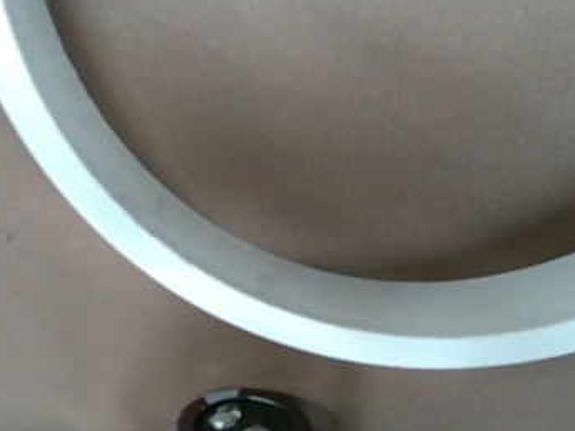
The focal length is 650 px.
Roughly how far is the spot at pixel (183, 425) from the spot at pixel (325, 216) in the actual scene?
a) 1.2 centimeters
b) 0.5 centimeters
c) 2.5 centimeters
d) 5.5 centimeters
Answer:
d
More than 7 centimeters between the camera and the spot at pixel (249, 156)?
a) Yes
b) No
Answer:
a
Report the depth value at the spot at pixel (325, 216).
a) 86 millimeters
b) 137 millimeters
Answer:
b
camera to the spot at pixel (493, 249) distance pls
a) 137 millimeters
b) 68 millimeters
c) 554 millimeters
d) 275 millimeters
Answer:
a
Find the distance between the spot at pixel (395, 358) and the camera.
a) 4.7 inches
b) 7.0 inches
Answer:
a
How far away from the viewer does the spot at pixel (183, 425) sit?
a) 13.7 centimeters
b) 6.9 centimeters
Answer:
a
